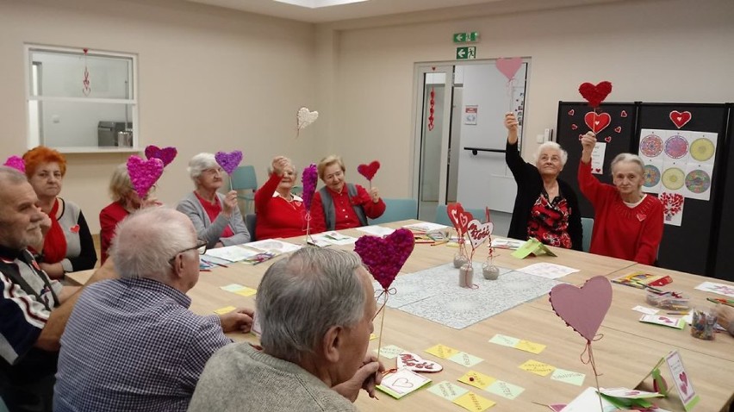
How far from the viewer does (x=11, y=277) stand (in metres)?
1.90

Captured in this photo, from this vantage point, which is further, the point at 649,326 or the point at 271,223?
the point at 271,223

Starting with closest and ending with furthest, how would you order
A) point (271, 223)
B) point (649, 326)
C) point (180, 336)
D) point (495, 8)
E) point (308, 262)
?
point (308, 262)
point (180, 336)
point (649, 326)
point (271, 223)
point (495, 8)

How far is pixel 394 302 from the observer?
249 centimetres

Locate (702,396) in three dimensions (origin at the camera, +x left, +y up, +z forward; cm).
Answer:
(-101, -57, 170)

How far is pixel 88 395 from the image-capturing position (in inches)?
56.3

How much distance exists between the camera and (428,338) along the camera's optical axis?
2104 millimetres

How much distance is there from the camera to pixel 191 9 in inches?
266

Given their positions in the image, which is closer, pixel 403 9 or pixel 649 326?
pixel 649 326

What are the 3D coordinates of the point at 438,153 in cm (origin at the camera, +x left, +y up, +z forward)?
(-99, 72, 783)

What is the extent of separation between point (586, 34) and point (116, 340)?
18.5ft

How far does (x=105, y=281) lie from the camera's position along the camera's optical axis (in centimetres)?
164

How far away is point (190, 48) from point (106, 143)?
152cm

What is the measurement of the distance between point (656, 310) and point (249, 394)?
205cm

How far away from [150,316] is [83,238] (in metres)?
2.23

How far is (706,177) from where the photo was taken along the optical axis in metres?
5.01

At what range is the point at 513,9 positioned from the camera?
614cm

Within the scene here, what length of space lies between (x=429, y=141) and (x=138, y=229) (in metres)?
6.24

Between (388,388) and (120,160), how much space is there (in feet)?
18.4

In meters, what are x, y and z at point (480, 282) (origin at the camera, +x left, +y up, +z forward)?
(-0.57, -0.39, 2.85)

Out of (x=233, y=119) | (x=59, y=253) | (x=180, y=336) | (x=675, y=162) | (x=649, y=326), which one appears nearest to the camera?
(x=180, y=336)

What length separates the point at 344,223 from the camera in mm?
4371
